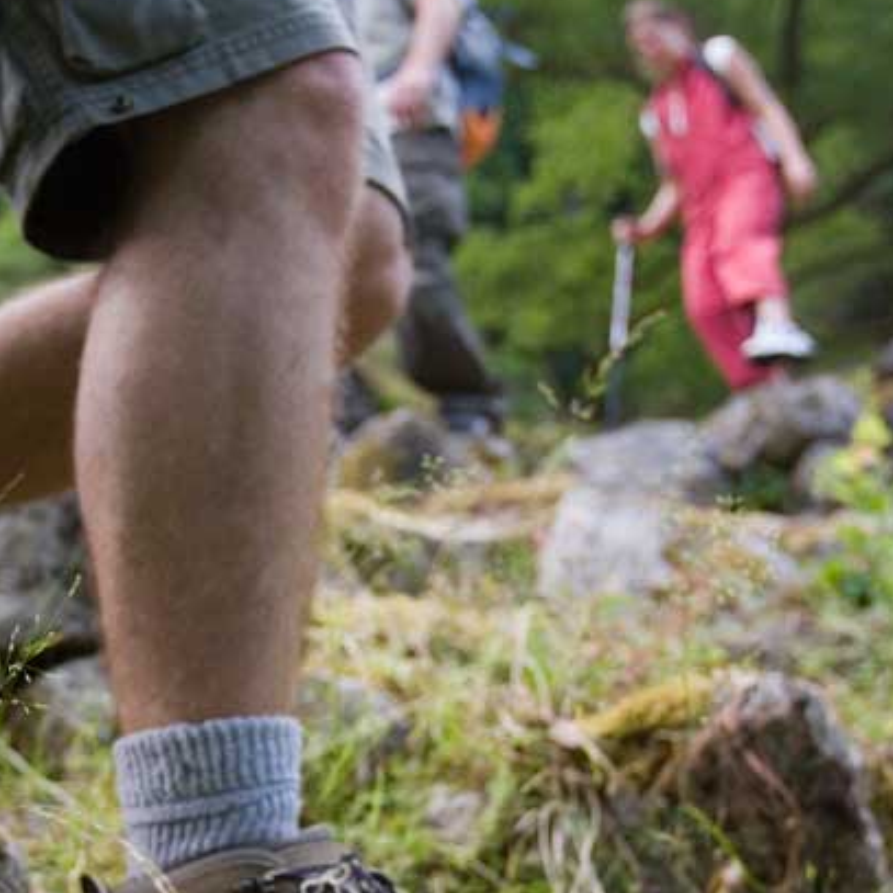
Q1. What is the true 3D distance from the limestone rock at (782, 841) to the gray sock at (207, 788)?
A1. approximately 19.5in

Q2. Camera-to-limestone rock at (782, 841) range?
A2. approximately 48.7in

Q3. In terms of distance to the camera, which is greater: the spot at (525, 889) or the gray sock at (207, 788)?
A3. the spot at (525, 889)

